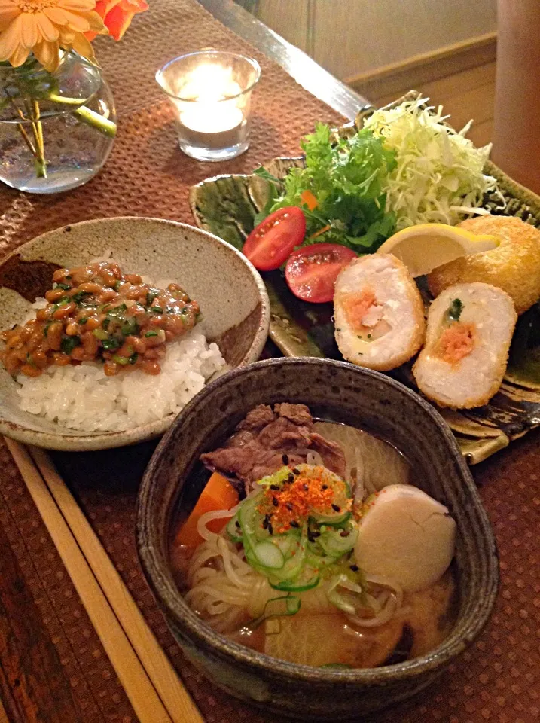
Please work out how wide the breaded croquette half at (x=465, y=345) is.
Answer: 3.5 cm
Please work out how wide the shredded cabbage is.
Answer: 6.5 cm
Out of the glass candle holder and the breaded croquette half at (x=465, y=345), which is closer in?
Answer: the breaded croquette half
hey which is further back, the sliced beef at (x=273, y=445) or the shredded cabbage
Answer: the shredded cabbage
Camera-to-lemon wedge range?
Answer: 38.8 cm
Whats the length of the sliced beef at (x=273, y=445)
Answer: 4.7 cm
Looking at this picture, how long is the glass candle holder?
Answer: 5.9 cm
